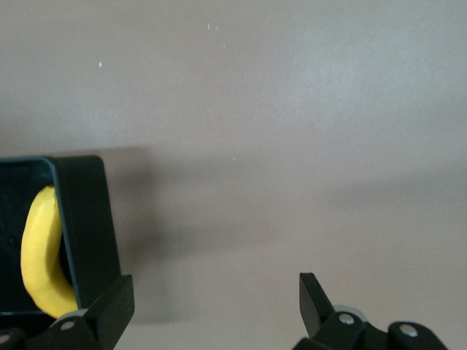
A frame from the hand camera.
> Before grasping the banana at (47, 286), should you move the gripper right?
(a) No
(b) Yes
a
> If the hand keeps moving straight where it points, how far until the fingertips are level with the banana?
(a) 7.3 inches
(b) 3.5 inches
a
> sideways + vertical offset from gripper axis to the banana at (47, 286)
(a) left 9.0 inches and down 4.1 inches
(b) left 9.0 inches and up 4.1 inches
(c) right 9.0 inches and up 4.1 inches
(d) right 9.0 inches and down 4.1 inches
a
